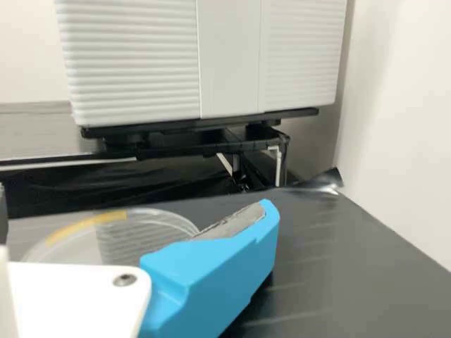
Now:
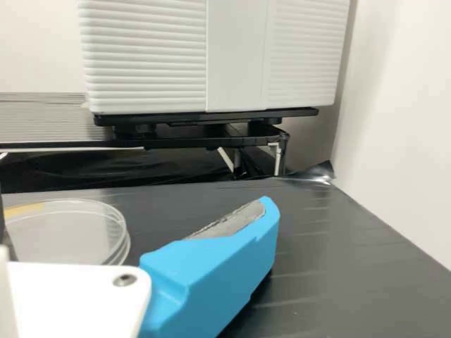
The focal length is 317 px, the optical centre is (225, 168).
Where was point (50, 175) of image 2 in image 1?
[43, 188]
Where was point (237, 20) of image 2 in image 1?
[229, 20]
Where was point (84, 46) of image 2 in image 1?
[65, 55]
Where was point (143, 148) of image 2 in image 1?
[135, 159]
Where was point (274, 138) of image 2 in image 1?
[274, 141]
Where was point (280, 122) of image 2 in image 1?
[278, 123]
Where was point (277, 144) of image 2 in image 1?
[277, 148]
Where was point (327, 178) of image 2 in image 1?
[334, 187]
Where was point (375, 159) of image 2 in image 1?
[382, 160]
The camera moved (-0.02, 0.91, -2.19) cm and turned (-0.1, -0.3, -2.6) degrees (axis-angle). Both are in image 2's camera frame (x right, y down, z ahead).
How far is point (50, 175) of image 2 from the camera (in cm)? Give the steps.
Match in image 1: (43, 188)
Lens distortion: small
Without the rotation = (43, 188) rotated by (0.1, 0.3, 2.6) degrees = (45, 179)
Shift in x = 45 − 50 = -5 px, too small to triangulate
Estimated depth ≈ 76.0 cm
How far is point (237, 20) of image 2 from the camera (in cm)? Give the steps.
Match in image 1: (229, 20)
Lens distortion: small
Without the rotation = (229, 20) rotated by (0.1, 0.3, 2.6) degrees = (237, 20)
Shift in x = 237 − 237 = 0 px, too small to triangulate
Estimated depth ≈ 34.5 cm
